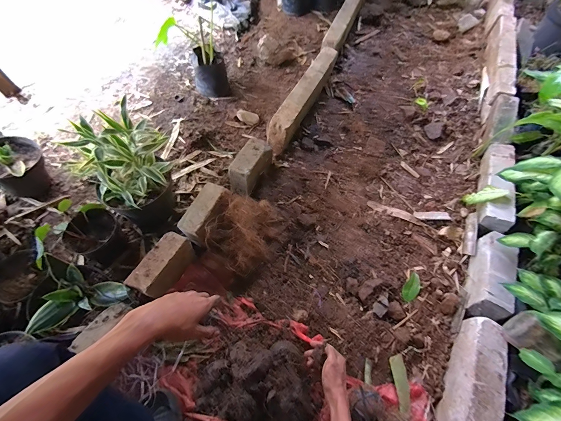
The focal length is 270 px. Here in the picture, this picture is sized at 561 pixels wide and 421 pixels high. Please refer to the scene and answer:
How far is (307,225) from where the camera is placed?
95.4 centimetres

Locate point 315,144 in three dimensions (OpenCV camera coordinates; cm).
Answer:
(14.5, -27.1, 112.4)

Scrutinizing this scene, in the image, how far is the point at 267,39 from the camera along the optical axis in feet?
4.31

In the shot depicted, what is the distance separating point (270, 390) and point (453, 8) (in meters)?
2.12

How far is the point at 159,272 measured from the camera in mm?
714

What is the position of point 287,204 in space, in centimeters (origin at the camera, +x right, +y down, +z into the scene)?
(2.4, -2.3, 99.2)

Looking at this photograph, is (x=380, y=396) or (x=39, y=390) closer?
(x=39, y=390)

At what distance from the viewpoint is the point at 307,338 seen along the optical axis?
746 mm

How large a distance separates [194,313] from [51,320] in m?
0.48

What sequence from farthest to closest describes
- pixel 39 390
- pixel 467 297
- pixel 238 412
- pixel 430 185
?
1. pixel 430 185
2. pixel 467 297
3. pixel 238 412
4. pixel 39 390

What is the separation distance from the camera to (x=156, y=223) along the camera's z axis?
916mm

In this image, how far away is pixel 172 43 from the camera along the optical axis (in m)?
1.38

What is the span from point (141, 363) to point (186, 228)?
0.35 meters

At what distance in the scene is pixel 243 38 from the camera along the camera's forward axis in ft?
4.78

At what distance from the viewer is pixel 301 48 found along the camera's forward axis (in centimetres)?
149.8

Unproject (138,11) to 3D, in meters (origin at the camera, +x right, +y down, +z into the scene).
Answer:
(-0.917, -1.281, 1.754)

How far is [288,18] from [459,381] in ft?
6.11

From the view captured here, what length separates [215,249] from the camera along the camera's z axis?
81.3 centimetres

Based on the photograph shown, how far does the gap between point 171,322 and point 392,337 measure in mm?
649

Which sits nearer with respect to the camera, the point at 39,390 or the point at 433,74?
the point at 39,390

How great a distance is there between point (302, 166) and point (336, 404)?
30.54 inches

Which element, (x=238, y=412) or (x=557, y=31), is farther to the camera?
(x=557, y=31)

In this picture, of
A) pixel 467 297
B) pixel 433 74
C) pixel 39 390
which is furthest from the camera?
pixel 433 74
